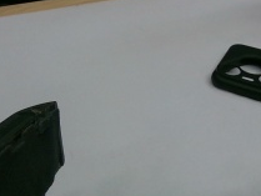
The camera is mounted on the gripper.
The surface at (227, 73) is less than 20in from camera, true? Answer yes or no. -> yes
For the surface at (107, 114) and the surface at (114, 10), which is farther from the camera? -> the surface at (114, 10)
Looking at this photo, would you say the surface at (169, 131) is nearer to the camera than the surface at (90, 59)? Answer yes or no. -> yes
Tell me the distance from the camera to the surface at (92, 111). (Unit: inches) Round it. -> 9in
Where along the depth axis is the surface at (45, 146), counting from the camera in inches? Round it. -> 3in
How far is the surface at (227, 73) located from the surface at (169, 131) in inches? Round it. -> 3in
